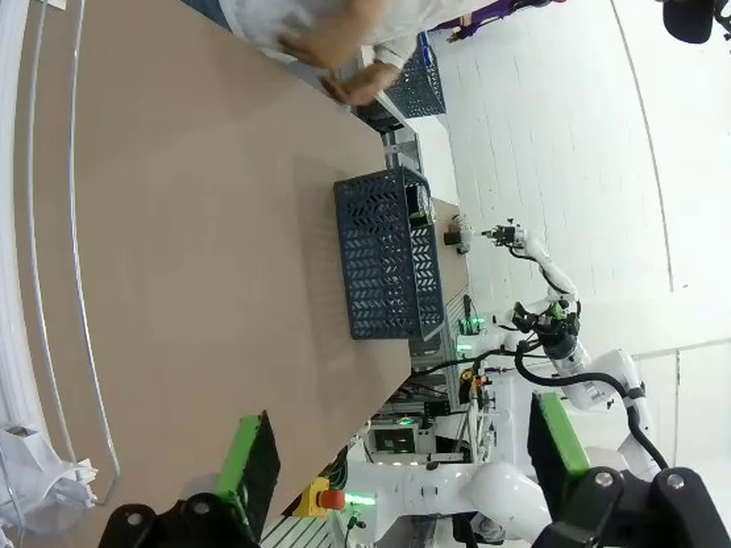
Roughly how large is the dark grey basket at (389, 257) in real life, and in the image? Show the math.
Real span ~ 27.0 cm
Opposite edges: (379, 172), (399, 337)
Apparent span = sqrt((399 - 379)**2 + (337 - 172)**2) = 166 px
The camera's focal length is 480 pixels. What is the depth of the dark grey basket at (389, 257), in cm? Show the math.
Distance = focal length * real span / apparent span = 480 * 27.0 / 166 = 78.1 cm
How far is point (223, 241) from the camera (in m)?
0.490
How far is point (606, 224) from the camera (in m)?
3.824
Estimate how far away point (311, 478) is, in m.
0.603
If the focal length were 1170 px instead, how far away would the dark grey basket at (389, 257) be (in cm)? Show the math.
Distance = focal length * real span / apparent span = 1170 * 27.0 / 166 = 190.3 cm
